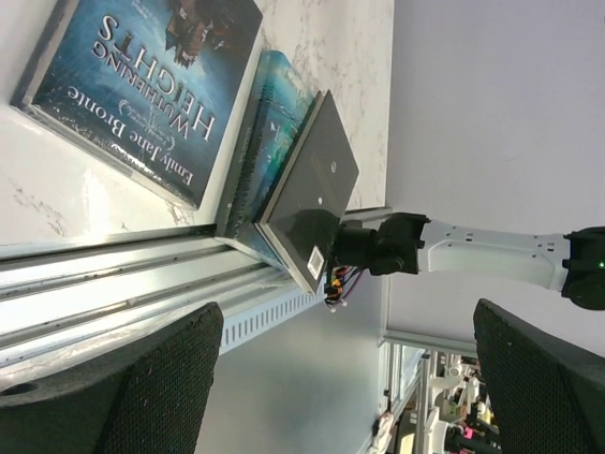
1. If both were identical tools, which would look smaller to this wrist camera, the dark blue book at pixel (x=134, y=79) or the teal book at pixel (x=280, y=101)?
The teal book
2. From the viewpoint of someone looking out from the camera, is the dark blue book at pixel (x=134, y=79) on their right or left?
Left
3. Looking at this photo directly, which side of the picture is the dark blue book at pixel (x=134, y=79) on, left or right?
Left
